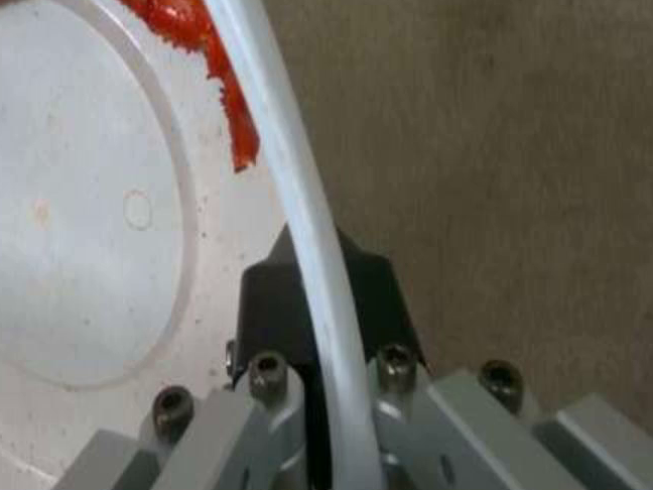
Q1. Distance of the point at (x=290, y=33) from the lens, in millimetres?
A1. Roughly 695 mm

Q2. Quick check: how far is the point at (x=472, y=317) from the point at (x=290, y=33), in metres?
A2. Roughly 0.418 m

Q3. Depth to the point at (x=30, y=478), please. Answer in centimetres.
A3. Roughly 19.7 cm

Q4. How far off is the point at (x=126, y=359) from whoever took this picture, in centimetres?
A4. Roughly 18.1 cm

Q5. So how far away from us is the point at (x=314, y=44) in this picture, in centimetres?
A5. Roughly 69.5 cm

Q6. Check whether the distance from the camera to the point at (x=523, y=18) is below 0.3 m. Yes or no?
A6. No

